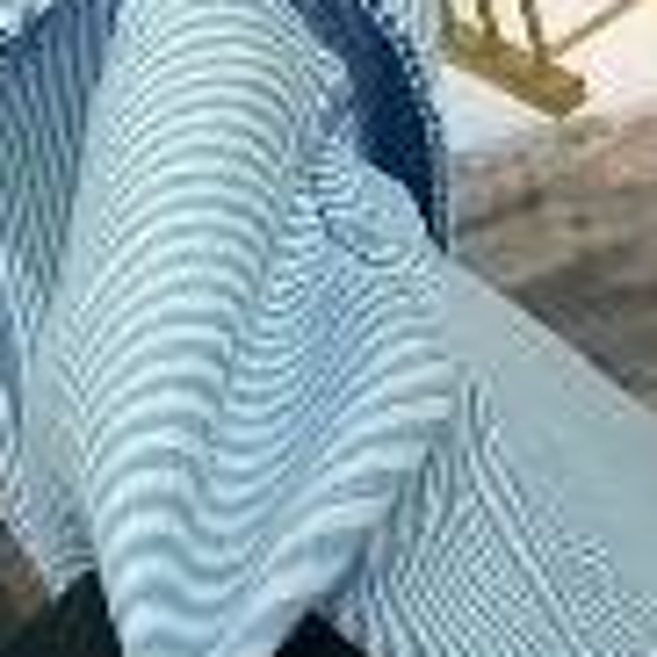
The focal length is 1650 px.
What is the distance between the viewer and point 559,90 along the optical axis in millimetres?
874

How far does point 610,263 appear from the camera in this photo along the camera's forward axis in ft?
2.49

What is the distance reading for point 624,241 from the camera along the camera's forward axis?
768 millimetres

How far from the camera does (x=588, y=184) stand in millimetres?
808

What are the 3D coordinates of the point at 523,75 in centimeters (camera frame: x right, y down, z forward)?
(10.1, -13.2, 88.9)

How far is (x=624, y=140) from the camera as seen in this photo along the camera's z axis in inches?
32.47

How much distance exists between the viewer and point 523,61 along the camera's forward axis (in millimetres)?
899

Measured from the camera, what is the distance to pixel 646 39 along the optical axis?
0.89 m

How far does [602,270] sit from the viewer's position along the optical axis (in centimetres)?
75.7

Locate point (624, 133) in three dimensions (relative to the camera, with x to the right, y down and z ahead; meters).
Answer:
(0.143, -0.095, 0.829)

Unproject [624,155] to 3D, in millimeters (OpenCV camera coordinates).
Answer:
(141, -83, 817)

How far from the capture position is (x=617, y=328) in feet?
2.38
